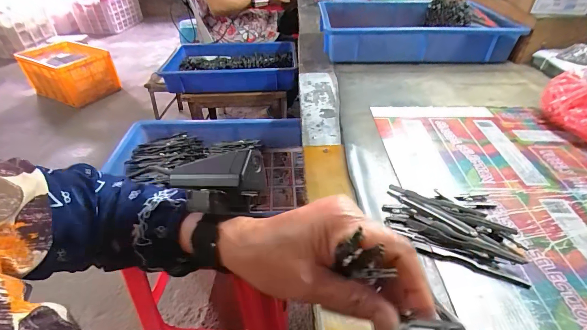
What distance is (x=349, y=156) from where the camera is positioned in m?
0.422

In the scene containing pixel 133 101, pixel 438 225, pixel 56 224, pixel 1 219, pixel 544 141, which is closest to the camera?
pixel 1 219

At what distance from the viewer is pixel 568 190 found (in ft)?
1.193

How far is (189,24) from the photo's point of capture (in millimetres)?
2006

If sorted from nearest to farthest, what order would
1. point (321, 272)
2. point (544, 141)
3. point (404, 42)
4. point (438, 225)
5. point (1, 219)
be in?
point (321, 272)
point (1, 219)
point (438, 225)
point (544, 141)
point (404, 42)

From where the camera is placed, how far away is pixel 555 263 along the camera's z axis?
289 mm

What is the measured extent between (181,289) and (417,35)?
3.290 ft

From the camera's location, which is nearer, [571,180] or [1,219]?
[1,219]

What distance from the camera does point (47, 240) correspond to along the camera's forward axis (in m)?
0.230

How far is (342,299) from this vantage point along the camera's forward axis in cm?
17.0

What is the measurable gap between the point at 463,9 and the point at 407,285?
2.357 ft

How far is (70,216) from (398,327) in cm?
26.2

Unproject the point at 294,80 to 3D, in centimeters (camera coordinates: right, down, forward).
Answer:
(0.4, -26.3, 94.2)

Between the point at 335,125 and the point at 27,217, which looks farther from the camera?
the point at 335,125

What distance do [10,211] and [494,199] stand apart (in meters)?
0.452

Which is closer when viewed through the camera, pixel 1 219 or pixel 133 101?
pixel 1 219

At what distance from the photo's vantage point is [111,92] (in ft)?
6.951

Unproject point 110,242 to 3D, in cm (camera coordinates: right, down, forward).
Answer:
(-16.2, 6.8, 26.8)

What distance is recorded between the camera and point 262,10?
136.6 cm

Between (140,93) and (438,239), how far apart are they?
2184mm

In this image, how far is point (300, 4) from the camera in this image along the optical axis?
1.185 metres

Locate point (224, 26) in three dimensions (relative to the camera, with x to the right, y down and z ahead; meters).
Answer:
(-0.281, -0.563, 1.229)

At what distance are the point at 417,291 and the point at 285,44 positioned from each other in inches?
42.65
